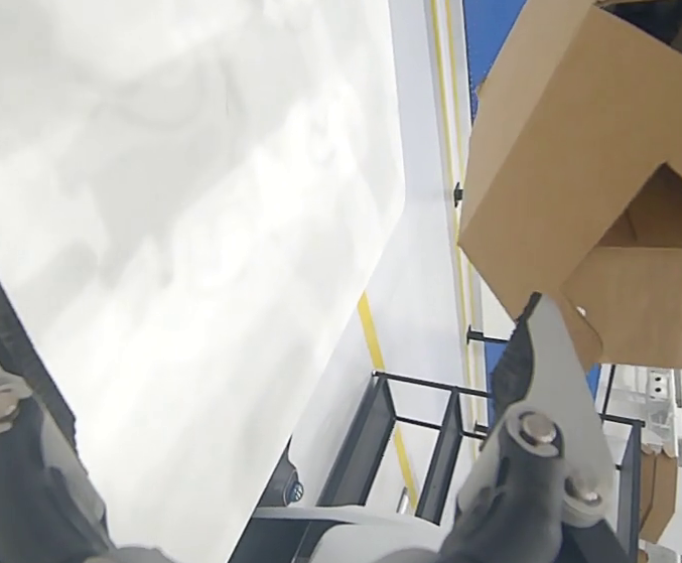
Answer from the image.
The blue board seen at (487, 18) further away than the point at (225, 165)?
Yes
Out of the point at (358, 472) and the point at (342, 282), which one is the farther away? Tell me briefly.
The point at (358, 472), I'd say.
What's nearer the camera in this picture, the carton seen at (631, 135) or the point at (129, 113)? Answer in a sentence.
The carton seen at (631, 135) is in front.
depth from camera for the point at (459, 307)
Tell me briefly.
149.8 in from the camera.
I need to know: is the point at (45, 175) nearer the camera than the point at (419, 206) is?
Yes
